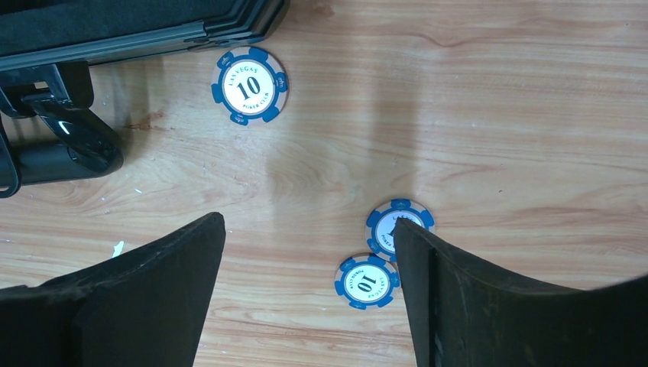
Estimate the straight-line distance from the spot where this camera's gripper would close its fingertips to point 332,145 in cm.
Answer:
4.9

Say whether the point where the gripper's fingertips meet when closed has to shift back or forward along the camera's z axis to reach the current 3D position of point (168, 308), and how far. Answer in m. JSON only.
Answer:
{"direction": "back", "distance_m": 0.052}

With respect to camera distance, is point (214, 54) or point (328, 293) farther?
point (328, 293)

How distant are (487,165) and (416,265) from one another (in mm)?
93

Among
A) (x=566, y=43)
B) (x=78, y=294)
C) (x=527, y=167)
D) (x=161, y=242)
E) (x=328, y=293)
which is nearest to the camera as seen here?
(x=78, y=294)

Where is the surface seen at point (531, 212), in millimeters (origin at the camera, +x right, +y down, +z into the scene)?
(118, 18, 182)

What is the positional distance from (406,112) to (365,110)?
2.1 cm

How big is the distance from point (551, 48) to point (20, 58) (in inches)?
8.90

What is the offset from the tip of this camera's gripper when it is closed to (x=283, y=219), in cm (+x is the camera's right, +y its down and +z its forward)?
(-1.6, 0.5, 4.6)

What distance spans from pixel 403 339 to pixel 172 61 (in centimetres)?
22.0

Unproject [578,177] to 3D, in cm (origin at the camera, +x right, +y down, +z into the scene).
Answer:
(13.8, -0.2, 17.3)

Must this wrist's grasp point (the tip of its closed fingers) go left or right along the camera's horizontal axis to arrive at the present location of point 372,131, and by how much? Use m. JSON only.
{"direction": "right", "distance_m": 0.033}

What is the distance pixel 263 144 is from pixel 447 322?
5.11 inches

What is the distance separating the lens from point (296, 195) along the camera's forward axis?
0.190m

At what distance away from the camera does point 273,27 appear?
0.466ft

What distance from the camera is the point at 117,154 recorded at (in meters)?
0.173

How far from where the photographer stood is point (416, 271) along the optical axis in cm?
11.2

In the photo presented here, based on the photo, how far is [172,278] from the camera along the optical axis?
3.92 inches

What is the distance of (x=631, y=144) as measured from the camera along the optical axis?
0.166 meters

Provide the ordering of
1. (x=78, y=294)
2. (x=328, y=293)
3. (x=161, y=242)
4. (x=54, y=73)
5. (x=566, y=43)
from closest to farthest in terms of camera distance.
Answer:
1. (x=78, y=294)
2. (x=161, y=242)
3. (x=54, y=73)
4. (x=566, y=43)
5. (x=328, y=293)

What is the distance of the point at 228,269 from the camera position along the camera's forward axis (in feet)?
0.691

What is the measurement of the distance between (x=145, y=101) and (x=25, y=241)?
137 mm

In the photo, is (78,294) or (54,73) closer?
(78,294)

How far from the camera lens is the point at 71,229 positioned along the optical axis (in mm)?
211

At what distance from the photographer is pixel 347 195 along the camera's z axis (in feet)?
0.614

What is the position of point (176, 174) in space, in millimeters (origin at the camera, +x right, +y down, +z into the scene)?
(-84, -4, 192)

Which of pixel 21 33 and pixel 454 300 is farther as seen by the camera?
pixel 21 33
